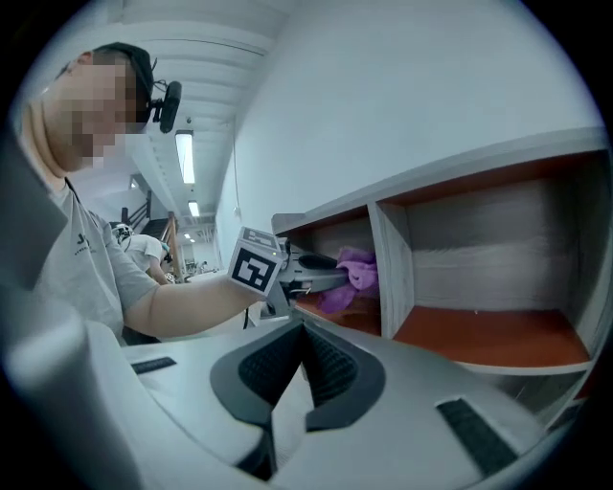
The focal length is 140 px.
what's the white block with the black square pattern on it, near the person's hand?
a fiducial marker cube
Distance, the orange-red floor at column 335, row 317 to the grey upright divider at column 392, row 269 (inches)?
6 in
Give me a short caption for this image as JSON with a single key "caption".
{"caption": "A person uses a gripper to handle a purple cloth in a shelf cubby"}
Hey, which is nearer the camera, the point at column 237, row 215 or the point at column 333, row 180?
the point at column 333, row 180
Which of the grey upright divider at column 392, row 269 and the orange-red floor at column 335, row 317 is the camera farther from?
the orange-red floor
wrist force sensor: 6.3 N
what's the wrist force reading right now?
6.3 N
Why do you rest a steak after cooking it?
Resting lets the juices settle back into the meat so less runs out when you cut it.
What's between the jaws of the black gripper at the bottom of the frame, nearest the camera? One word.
Nothing
